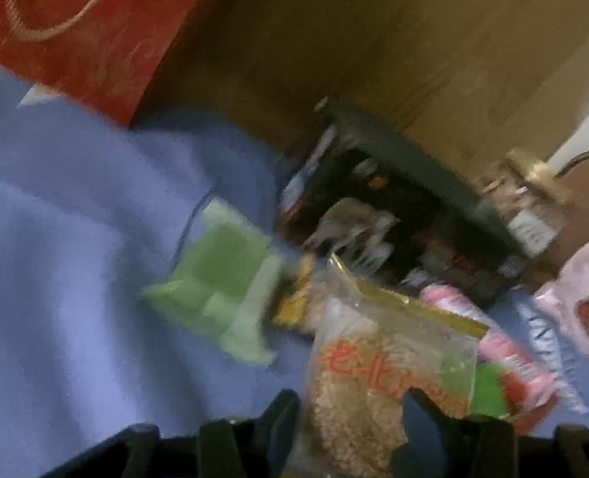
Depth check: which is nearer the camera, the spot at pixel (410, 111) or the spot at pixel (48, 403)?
the spot at pixel (48, 403)
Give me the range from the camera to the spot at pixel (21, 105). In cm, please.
23.5 centimetres
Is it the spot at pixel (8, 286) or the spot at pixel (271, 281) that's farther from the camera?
the spot at pixel (271, 281)
